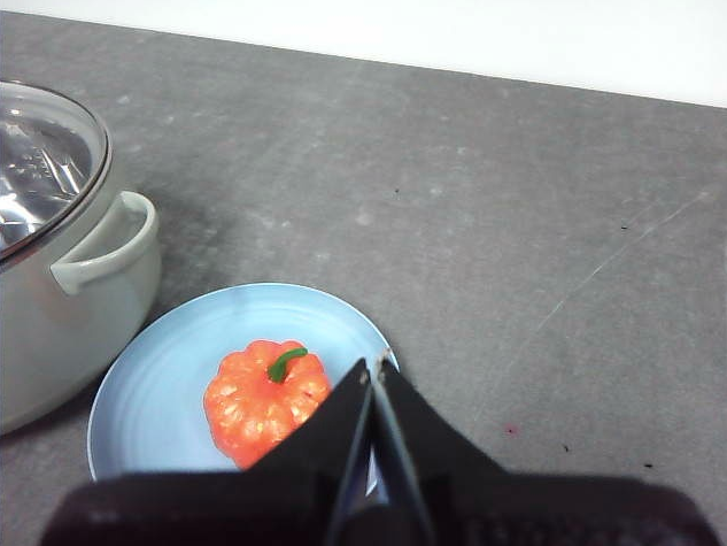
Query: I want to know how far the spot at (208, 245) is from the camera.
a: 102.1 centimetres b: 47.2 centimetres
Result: b
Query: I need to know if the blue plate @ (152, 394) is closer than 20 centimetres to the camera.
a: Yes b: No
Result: b
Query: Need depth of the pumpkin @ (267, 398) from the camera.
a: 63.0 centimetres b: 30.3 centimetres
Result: b
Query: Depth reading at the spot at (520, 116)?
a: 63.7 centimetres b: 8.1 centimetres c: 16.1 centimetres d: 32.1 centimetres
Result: a
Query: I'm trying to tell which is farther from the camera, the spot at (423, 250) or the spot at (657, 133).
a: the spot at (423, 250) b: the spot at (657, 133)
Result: b
